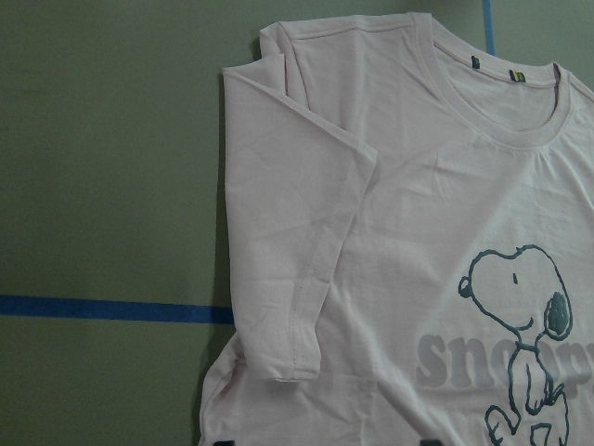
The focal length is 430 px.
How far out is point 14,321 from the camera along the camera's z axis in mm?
216

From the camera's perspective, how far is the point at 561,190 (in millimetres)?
393

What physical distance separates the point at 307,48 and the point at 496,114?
183 mm

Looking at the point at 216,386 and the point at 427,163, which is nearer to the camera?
the point at 216,386

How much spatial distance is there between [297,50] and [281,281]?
0.556 feet

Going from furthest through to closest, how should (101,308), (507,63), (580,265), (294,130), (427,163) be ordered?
(507,63) → (580,265) → (427,163) → (294,130) → (101,308)

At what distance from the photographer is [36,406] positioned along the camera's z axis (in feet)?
0.692

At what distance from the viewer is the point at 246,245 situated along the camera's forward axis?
0.874 ft

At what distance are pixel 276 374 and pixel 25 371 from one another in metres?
0.126

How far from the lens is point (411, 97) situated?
35.0 cm

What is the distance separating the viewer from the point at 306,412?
260 mm

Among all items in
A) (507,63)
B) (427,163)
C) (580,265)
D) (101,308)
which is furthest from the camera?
(507,63)

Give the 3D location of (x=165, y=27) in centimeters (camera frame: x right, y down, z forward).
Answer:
(-8.7, -13.0, 28.3)

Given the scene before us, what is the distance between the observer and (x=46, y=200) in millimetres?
234

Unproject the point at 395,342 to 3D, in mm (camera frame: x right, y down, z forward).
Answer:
(67, 79, 292)

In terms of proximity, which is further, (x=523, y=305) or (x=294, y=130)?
(x=523, y=305)

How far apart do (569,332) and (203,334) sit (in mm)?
299

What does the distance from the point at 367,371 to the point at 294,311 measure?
6.4 cm

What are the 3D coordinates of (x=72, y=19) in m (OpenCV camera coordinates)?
(-0.137, -0.125, 0.261)

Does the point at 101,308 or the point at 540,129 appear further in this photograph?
the point at 540,129

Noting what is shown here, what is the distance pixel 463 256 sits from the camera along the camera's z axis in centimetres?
33.1

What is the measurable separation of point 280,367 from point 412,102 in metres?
0.232

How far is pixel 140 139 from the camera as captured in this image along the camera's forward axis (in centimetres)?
26.0
